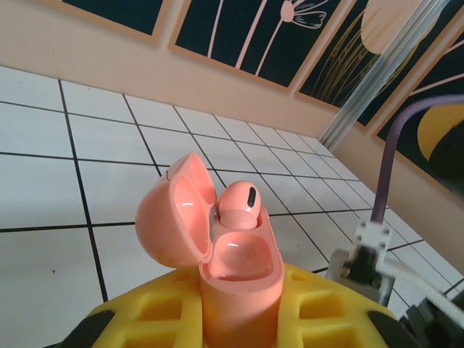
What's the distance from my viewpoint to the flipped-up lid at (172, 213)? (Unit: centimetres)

Approximately 6.2 cm.

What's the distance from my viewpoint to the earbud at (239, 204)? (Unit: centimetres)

Approximately 9.4 cm.

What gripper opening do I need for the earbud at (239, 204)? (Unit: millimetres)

Around 15 mm across.

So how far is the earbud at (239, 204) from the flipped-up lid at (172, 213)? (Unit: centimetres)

The distance is about 3.6 cm.

